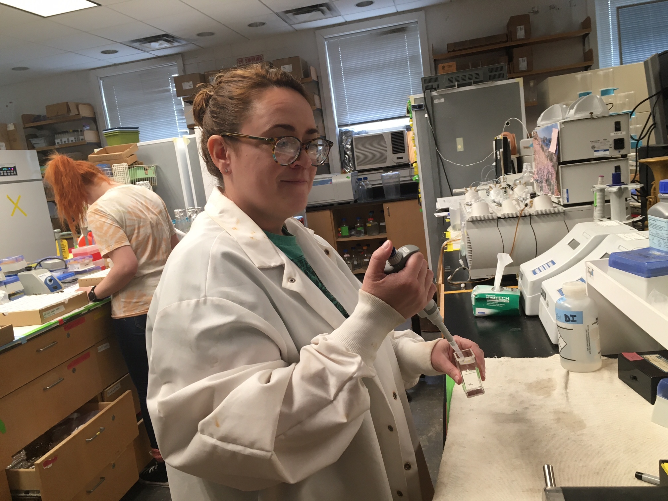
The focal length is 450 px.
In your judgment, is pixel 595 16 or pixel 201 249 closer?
pixel 201 249

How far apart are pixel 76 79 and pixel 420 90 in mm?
4438

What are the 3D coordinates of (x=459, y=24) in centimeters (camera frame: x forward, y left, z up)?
(495, -138, 248)

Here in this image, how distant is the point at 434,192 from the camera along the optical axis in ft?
12.4

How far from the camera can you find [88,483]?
6.05ft

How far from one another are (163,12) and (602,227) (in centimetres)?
422

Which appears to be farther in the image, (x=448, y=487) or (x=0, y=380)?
(x=0, y=380)

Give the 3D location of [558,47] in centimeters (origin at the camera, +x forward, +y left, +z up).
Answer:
(476, -236, 214)

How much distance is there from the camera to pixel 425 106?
3633 millimetres

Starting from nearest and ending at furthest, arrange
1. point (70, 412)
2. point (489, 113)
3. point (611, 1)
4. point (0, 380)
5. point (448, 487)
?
point (448, 487) → point (0, 380) → point (70, 412) → point (489, 113) → point (611, 1)

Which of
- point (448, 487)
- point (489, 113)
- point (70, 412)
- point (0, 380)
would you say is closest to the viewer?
point (448, 487)

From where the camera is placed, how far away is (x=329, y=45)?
5367 mm

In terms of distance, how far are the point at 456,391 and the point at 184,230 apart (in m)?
3.37

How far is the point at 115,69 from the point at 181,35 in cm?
146

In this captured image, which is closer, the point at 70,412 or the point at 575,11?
the point at 70,412

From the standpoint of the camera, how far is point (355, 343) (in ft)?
2.24

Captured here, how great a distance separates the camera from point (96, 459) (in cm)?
187

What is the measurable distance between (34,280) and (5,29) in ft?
10.5

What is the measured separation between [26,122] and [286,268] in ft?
20.8

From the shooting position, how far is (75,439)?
5.79ft

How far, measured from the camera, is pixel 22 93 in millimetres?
5969

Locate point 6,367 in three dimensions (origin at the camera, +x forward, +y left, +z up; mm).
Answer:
(1643, 1190, -425)

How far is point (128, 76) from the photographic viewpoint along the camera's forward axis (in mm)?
5824
